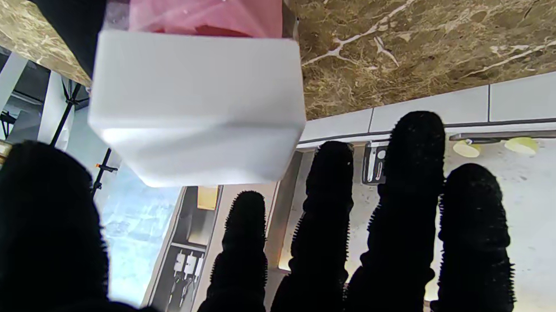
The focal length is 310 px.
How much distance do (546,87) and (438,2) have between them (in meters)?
0.34

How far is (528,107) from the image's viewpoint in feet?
1.75

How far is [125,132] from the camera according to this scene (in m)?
0.08

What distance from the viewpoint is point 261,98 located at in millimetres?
90

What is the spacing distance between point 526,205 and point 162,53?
576 mm

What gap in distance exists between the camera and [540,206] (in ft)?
1.49

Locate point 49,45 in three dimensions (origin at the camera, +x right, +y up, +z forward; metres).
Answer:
(-0.441, 0.213, 0.610)

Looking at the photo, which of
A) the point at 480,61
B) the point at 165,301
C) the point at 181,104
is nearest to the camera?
the point at 181,104

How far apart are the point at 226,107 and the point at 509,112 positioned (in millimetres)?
637

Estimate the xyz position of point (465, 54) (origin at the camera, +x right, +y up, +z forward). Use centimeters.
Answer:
(26.4, 14.2, 43.2)

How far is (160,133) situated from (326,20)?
39.3 cm

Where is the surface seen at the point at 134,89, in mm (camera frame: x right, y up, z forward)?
(-38, 18, 83)

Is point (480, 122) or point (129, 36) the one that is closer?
point (129, 36)

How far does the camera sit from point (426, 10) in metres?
0.38

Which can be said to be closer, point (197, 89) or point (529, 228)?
point (197, 89)

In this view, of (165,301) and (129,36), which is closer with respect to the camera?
(129,36)

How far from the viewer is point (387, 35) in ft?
1.40

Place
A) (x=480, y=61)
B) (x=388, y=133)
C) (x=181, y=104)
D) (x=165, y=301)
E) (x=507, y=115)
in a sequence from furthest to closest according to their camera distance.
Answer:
(x=165, y=301), (x=388, y=133), (x=507, y=115), (x=480, y=61), (x=181, y=104)

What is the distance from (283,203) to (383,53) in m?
0.45

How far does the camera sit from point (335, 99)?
60.5cm

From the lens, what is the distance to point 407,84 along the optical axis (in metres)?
0.52

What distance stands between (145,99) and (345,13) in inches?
15.09

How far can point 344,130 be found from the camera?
738mm
